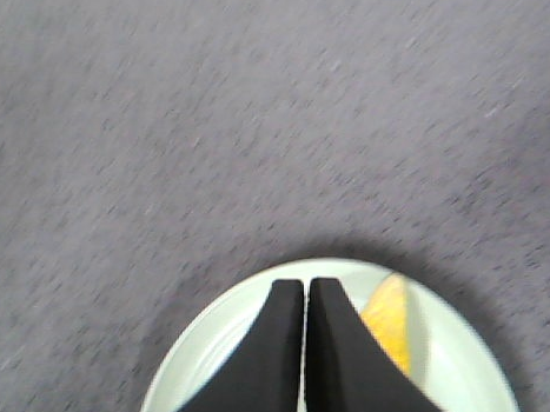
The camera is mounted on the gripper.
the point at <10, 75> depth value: 453 millimetres
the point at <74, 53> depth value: 448 millimetres
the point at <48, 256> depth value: 395 millimetres
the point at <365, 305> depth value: 320 millimetres
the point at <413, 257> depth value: 344 millimetres
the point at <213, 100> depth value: 408 millimetres
